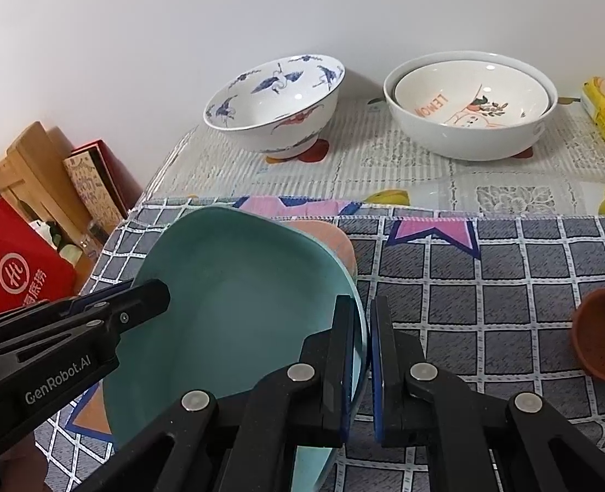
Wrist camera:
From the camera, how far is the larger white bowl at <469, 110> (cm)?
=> 35.2 centimetres
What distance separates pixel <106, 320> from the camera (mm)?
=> 124 millimetres
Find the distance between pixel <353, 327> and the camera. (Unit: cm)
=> 10.7 centimetres
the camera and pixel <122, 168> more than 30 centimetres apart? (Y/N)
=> Y
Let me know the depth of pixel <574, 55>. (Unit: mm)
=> 293 millimetres
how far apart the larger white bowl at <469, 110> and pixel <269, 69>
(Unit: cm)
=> 27.9 centimetres
